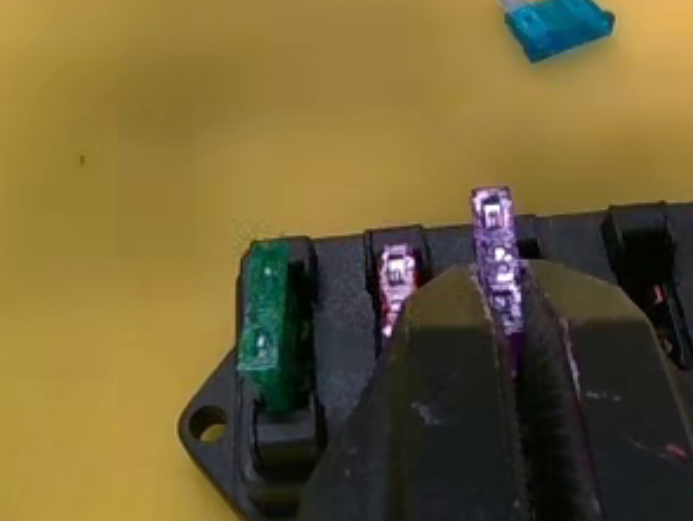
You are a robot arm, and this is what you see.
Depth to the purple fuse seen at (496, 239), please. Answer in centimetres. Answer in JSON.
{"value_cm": 10.6}

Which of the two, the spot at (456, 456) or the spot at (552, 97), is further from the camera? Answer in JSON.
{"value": "spot at (552, 97)"}

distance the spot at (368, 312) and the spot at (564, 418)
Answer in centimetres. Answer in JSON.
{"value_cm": 5.5}

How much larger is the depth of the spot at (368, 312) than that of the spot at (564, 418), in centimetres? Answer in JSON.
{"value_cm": 5.3}

